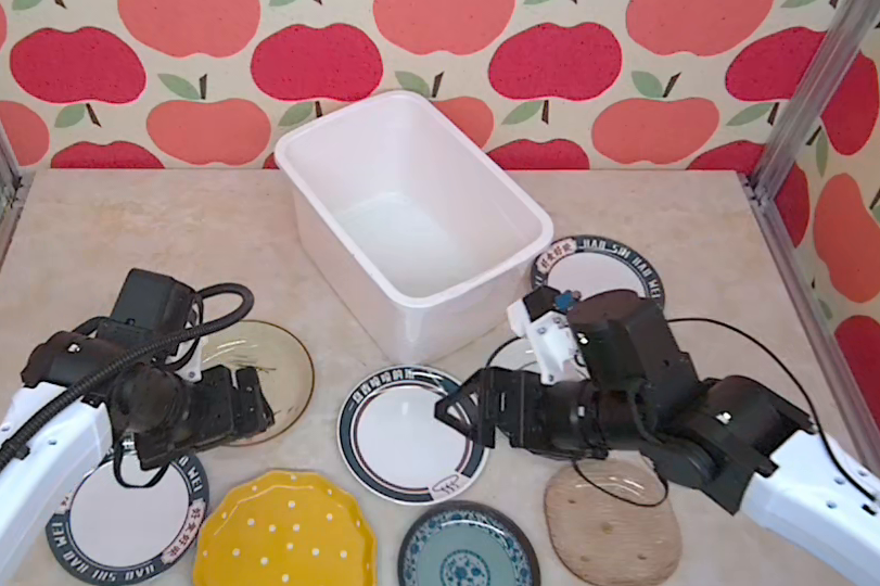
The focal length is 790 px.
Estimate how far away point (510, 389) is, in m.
0.678
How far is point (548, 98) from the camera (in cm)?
117.7
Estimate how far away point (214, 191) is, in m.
1.221
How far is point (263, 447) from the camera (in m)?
0.940
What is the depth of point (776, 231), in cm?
123.7
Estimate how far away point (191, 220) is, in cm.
119.3
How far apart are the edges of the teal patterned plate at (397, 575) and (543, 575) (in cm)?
15.4
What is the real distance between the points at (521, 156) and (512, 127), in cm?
6.3
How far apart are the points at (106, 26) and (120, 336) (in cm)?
58.2
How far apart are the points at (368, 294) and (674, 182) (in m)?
0.615
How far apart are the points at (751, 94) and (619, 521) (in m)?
0.663
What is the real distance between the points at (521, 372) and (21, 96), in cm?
84.8
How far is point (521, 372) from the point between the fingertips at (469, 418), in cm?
11.4
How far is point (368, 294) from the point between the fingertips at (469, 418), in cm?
19.6
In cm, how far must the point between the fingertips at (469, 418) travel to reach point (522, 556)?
21.0
